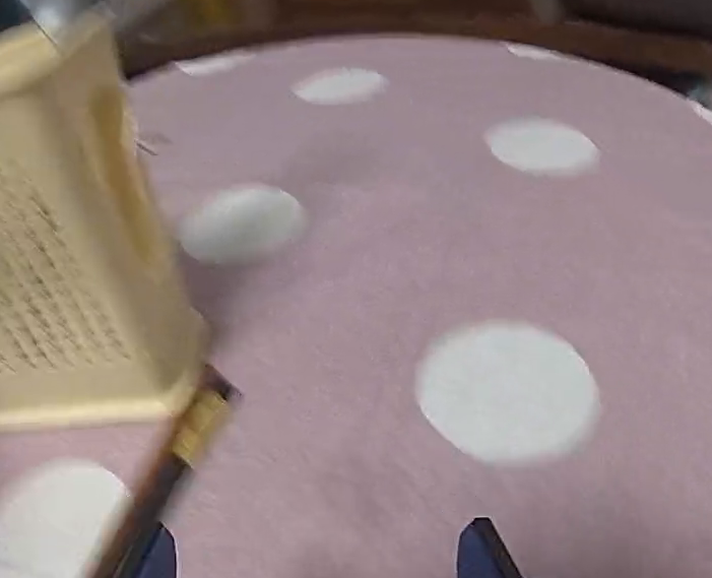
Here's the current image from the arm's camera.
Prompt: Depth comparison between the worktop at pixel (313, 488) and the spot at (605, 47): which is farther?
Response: The spot at (605, 47)

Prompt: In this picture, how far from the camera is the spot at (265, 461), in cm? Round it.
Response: 23 cm

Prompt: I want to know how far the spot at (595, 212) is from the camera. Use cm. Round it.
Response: 32 cm

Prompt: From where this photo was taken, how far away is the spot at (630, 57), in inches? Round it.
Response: 22 in

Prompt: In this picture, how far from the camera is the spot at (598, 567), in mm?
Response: 178 mm

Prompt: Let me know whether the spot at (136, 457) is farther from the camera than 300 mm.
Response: No

